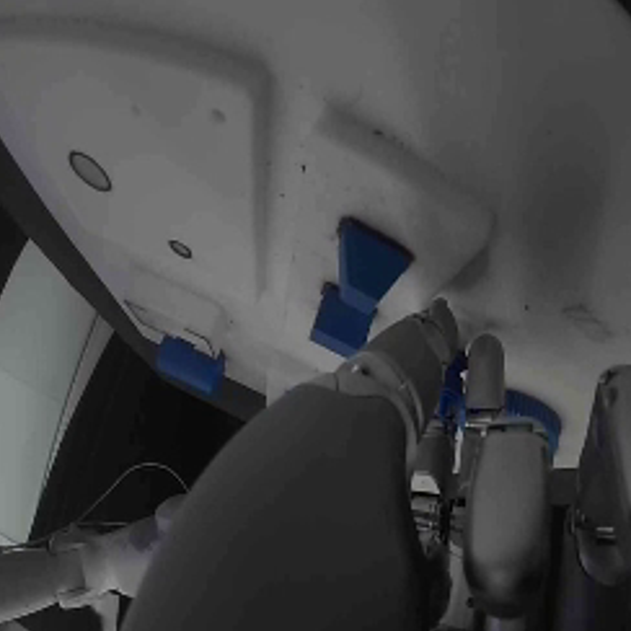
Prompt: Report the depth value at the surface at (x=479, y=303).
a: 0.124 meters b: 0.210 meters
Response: a: 0.124 meters

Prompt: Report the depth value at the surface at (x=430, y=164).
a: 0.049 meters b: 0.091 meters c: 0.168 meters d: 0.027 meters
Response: b: 0.091 meters

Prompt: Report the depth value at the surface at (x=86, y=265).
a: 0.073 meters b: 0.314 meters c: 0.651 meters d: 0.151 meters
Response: b: 0.314 meters

